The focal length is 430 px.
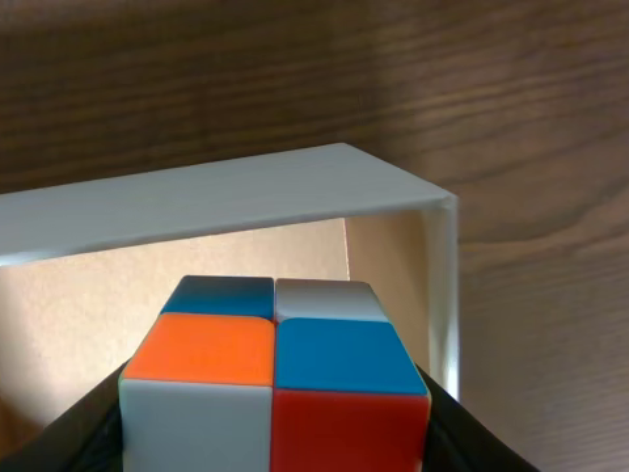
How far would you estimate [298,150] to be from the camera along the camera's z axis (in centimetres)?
18.8

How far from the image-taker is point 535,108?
20.1cm

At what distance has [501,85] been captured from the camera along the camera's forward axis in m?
0.195

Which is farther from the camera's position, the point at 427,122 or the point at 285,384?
the point at 427,122

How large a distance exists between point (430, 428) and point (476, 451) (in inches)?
0.46

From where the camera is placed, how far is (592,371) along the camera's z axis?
25.4cm

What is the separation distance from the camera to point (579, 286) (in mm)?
235

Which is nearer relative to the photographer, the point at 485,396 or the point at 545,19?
the point at 545,19

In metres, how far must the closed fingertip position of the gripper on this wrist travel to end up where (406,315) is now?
0.049

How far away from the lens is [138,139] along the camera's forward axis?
0.175 metres

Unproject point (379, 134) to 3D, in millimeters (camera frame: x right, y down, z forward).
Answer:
(28, -45, 192)

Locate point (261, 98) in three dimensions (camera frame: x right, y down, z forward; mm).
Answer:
(-23, -58, 179)

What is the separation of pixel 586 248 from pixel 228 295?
204 millimetres

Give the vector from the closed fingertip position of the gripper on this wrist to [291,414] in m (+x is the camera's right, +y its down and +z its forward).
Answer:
(0.006, -0.005, -0.025)

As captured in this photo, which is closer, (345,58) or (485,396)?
(345,58)

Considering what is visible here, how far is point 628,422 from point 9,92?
14.48 inches

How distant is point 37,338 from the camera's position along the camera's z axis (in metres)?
0.192

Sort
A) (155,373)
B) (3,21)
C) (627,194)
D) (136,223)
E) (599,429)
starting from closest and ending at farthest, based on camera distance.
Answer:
(155,373) → (136,223) → (3,21) → (627,194) → (599,429)

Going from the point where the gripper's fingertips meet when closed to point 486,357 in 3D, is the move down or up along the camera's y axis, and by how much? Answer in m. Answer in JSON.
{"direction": "down", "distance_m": 0.031}

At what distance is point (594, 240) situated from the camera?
8.96 inches

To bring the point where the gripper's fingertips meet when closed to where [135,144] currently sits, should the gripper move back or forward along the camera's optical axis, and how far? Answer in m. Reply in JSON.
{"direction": "forward", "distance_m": 0.081}

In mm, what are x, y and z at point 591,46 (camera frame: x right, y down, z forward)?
(119, -82, 197)

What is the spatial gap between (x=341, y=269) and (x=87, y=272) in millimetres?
120

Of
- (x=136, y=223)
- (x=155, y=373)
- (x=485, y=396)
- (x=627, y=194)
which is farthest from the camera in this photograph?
(x=485, y=396)

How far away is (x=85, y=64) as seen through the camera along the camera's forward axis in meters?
0.163

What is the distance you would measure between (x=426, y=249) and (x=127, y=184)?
110 mm

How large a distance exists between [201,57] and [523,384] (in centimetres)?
23.8
